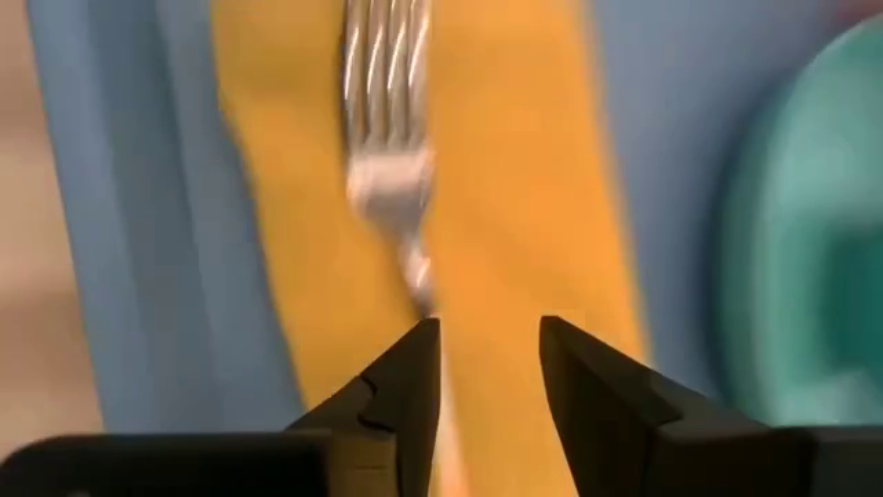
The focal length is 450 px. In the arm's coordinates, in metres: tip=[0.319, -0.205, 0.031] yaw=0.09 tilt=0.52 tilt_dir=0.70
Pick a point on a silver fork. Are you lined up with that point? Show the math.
Silver fork: at (388, 131)
Spot straight below the gripper: (427, 306)
Error right in the picture ≈ -0.011 m
Error up in the picture ≈ 0.054 m
Picture right, in the arm's axes = (cos(yaw), sin(yaw)) = (cos(0.09), sin(0.09)) = (0.996, 0.090)
Picture up, in the arm's axes = (-sin(yaw), cos(yaw)) = (-0.090, 0.996)
Move = error right · picture right + error up · picture up = -0.011 · (0.996, 0.090) + 0.054 · (-0.090, 0.996) = (-0.016, 0.053) m
Target = tip + move = (0.319, -0.205) + (-0.016, 0.053) = (0.303, -0.152) m
Length of the move = √((-0.016)² + 0.053²) = 0.055 m
Lined up (within 0.02 m)? 0.055 ≥ 0.02, so no
